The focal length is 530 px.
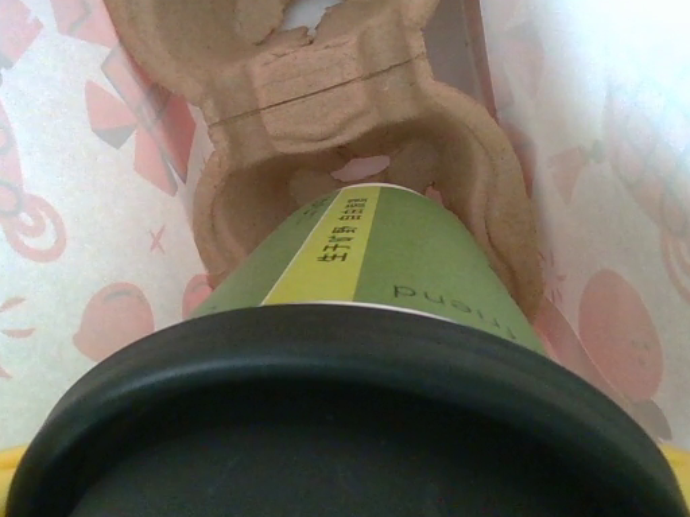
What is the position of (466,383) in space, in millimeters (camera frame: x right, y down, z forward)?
(13, 13, 57)

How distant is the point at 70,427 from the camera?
6.1 cm

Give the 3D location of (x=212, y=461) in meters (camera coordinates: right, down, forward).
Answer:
(-0.015, 0.022, 0.057)

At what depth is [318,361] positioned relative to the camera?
0.188 ft

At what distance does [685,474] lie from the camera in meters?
0.073

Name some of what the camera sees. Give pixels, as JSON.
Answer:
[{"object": "black-lidded green cup", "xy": [396, 252]}, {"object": "pulp cup carrier", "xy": [302, 111]}]

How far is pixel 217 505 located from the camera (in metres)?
0.053

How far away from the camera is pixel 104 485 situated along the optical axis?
0.196ft

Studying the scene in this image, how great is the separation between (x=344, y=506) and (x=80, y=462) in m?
0.035

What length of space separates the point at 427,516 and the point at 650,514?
2.9cm

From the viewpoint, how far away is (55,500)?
68 mm

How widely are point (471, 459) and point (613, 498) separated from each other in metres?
0.018

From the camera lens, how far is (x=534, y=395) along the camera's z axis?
0.058 metres

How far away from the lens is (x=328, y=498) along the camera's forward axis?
5.2 centimetres

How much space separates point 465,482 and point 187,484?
29mm
